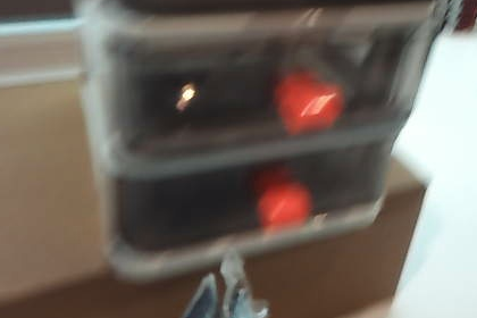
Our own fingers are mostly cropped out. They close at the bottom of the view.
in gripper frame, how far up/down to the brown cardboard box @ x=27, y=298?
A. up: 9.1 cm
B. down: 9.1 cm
B

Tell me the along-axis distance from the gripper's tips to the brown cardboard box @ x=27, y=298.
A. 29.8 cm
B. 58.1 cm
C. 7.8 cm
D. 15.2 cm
C

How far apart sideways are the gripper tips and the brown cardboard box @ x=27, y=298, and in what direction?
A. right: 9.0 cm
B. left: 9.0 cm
B

